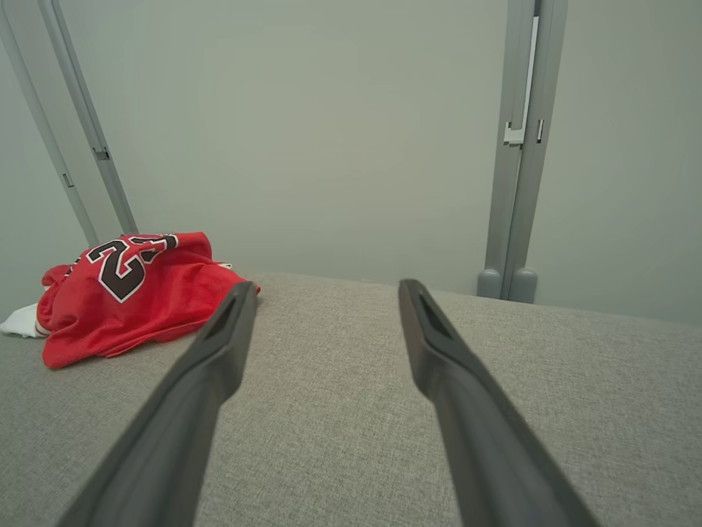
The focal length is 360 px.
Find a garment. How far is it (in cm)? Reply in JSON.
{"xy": [132, 296], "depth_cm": 33.7}
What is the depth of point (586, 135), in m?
0.475
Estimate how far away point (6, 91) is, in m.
0.689
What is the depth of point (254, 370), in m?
0.292
